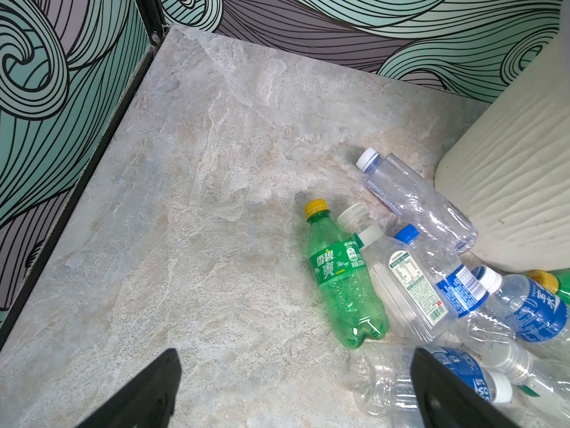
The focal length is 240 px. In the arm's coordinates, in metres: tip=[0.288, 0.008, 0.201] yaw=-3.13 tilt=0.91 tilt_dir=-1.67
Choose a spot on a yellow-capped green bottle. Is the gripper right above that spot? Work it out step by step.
Yellow-capped green bottle: pixel (344, 286)
Going straight down, the gripper lands at: (268, 346)
Error right in the image ≈ 0.076 m
Error up in the image ≈ 0.054 m
Image right, in the arm's axes = (cos(yaw), sin(yaw)) = (cos(-3.13), sin(-3.13)) = (-1.000, -0.012)
Image up, in the arm's axes = (-sin(yaw), cos(yaw)) = (0.012, -1.000)
Move = error right × image right + error up × image up = 0.076 × (-1.000, -0.012) + 0.054 × (0.012, -1.000) = (-0.075, -0.055) m
Target = tip + move = (0.288, 0.008) + (-0.075, -0.055) = (0.213, -0.047) m
Distance to move = √((-0.075)² + (-0.055)²) = 0.093 m
Lined up (within 0.02 m)? 0.093 ≥ 0.02, so no
